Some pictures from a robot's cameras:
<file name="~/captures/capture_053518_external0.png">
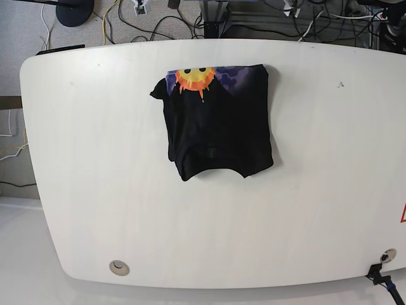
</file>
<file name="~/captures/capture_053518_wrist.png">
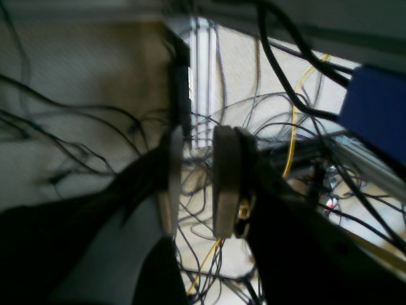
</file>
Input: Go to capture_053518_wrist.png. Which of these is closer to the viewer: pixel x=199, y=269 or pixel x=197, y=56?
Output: pixel x=197, y=56
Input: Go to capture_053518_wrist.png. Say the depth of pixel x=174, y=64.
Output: 67.3 cm
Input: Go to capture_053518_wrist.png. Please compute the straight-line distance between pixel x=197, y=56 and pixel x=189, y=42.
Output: 3.7 cm
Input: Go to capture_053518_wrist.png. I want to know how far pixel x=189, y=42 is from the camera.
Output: 63.6 cm
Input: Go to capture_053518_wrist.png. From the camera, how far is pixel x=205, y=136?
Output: 77.3 cm
